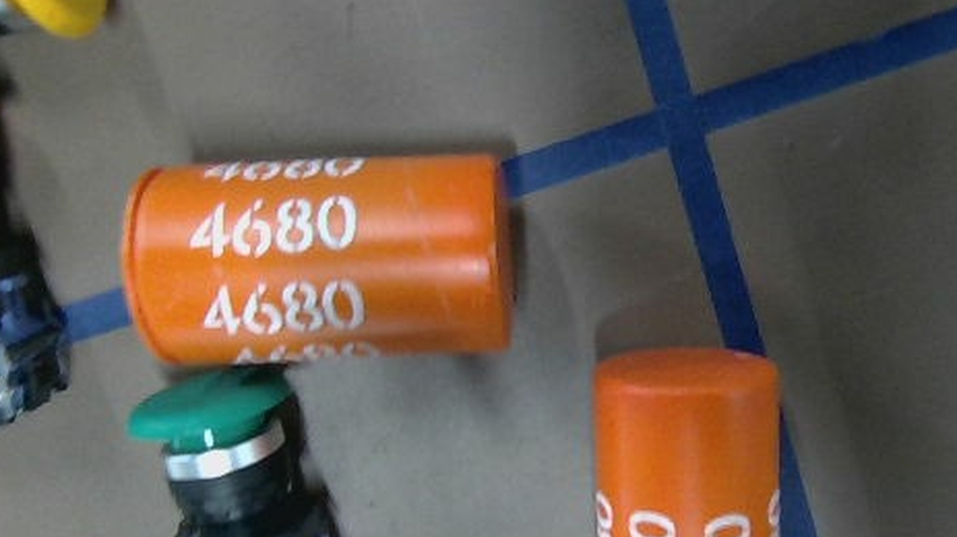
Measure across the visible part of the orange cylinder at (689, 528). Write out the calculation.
Actual size ≈ 4.4 cm
Endpoints: (598, 528), (778, 528)
Size in pixels = 778 - 598 = 180 px
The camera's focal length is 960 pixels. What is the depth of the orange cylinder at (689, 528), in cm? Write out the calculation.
Distance from the camera = focal length × actual size / size in pixels = 960 × 4.4 / 180 = 23.5 cm
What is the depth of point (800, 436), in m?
0.26
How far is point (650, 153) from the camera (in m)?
0.24
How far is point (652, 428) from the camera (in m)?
0.22
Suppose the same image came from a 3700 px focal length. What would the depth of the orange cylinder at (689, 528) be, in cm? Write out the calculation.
Distance from the camera = focal length × actual size / size in pixels = 3700 × 4.4 / 180 = 90.4 cm
